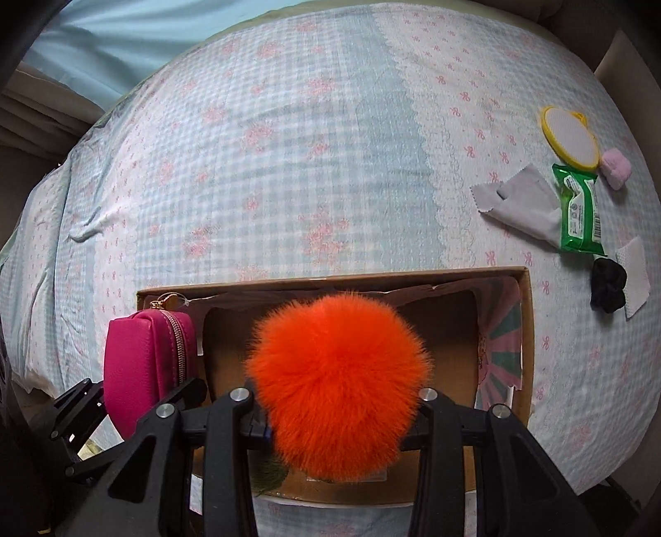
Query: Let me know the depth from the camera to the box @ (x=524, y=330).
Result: about 13.0 centimeters
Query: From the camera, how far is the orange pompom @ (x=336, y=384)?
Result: about 7.0 centimeters
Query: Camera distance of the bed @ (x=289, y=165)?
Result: about 26.9 centimeters
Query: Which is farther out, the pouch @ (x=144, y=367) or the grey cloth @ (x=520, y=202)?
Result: the grey cloth
